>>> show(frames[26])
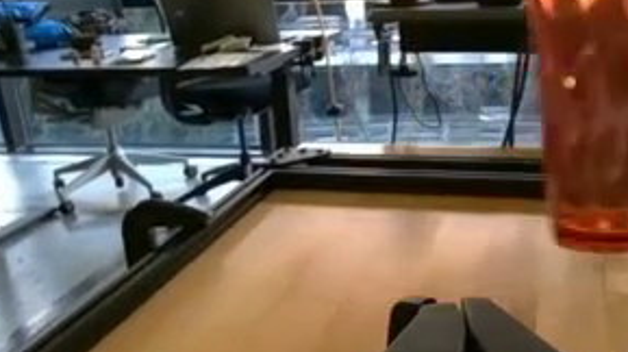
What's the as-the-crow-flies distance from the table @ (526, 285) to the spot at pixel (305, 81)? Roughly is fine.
About 211 centimeters.
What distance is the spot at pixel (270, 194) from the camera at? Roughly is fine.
About 77 centimeters.
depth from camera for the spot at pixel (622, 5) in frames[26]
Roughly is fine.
About 35 centimeters.
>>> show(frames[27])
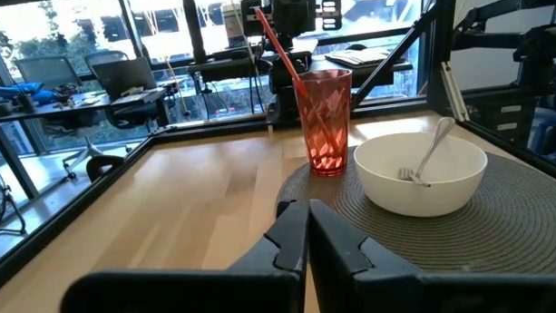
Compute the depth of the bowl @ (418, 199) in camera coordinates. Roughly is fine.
About 33 centimeters.
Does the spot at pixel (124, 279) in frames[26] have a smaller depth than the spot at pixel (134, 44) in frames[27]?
Yes.
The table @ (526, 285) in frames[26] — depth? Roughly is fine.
About 52 centimeters.
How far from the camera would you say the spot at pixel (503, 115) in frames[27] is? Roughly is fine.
About 74 centimeters.
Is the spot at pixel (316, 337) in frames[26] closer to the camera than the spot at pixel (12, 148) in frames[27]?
Yes.
